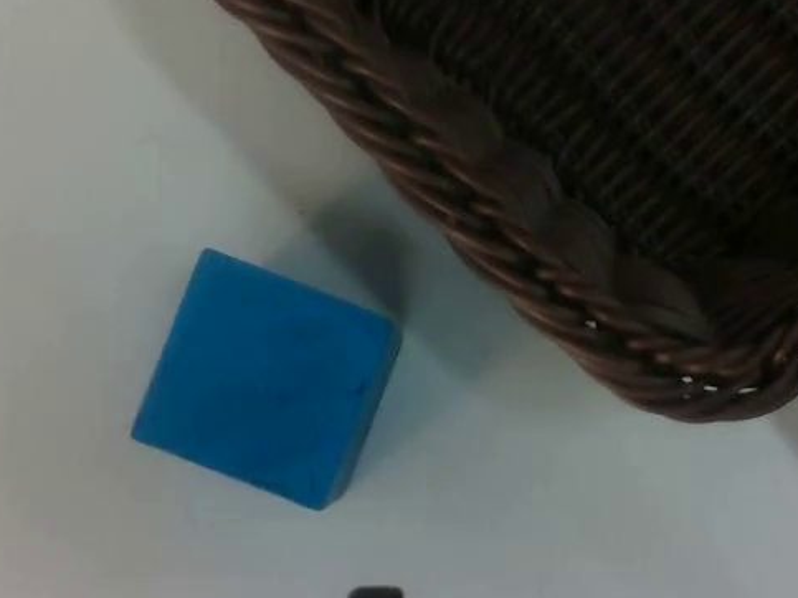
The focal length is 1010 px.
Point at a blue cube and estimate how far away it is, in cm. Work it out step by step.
Location: (266, 377)
Edges: (233, 475), (307, 284)
Size in the image = sqrt((307 - 233)**2 + (475 - 284)**2) = 205 px
True size ~ 4.8 cm
Distance from the camera = focal length * true size / size in the image = 1010 * 4.8 / 205 = 23.6 cm
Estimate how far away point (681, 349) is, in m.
0.211
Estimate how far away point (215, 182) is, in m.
0.290
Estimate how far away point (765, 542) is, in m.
0.278
